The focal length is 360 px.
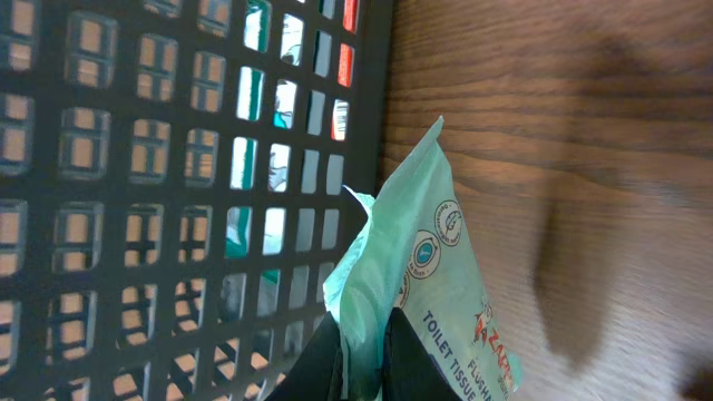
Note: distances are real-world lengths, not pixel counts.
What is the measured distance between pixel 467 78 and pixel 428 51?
0.04 metres

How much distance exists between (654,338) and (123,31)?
0.26 metres

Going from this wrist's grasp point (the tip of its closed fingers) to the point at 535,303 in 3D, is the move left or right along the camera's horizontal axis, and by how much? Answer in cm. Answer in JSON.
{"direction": "right", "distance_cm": 9.6}

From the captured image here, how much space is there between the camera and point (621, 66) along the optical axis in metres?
0.17

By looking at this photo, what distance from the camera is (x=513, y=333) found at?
0.665ft

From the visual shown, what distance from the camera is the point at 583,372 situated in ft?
0.58

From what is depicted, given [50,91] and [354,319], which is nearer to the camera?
[354,319]

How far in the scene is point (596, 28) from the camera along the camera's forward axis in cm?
17.9

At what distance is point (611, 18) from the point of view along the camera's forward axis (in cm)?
17.4

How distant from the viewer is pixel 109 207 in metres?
0.14

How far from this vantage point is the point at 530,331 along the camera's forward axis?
0.20m

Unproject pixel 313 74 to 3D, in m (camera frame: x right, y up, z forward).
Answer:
(-0.027, 0.076, 0.215)

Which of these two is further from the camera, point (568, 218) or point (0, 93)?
point (568, 218)

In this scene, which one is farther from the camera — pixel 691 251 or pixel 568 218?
pixel 568 218

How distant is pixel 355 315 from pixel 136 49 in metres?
0.14

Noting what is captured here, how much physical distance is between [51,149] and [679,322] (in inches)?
10.13

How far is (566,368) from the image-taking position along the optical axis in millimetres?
182

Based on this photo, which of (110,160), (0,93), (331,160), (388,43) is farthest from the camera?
(388,43)

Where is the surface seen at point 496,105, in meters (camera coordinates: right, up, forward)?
(0.082, 0.057, 0.216)

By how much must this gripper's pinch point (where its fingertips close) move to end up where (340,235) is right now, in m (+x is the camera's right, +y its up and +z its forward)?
(-0.012, 0.010, 0.155)

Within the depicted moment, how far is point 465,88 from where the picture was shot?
231 millimetres

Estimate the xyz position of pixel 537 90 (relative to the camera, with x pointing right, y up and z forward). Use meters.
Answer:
(0.098, 0.061, 0.198)

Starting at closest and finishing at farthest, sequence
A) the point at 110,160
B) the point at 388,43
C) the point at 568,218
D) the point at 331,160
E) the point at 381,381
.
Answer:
1. the point at 381,381
2. the point at 110,160
3. the point at 568,218
4. the point at 331,160
5. the point at 388,43

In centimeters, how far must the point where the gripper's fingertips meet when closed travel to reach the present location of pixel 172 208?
11.1

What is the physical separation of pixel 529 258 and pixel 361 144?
0.438ft

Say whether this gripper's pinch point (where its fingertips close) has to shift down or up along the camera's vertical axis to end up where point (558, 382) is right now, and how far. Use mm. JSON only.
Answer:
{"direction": "down", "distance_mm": 60}

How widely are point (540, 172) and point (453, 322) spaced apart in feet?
0.38
